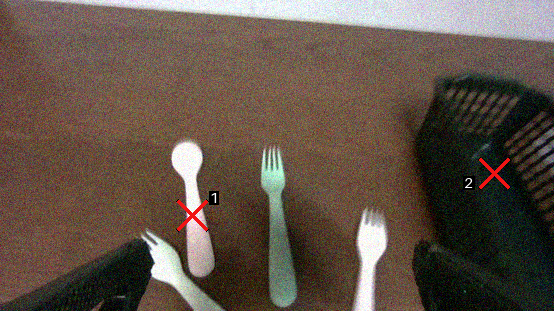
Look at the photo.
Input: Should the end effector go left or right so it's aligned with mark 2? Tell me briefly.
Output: Right, I think.
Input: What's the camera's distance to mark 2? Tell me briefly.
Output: I'd estimate 33 cm.
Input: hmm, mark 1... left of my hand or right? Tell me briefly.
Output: I'd say left.
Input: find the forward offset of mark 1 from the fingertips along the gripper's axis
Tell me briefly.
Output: 15 cm from the fingertips.
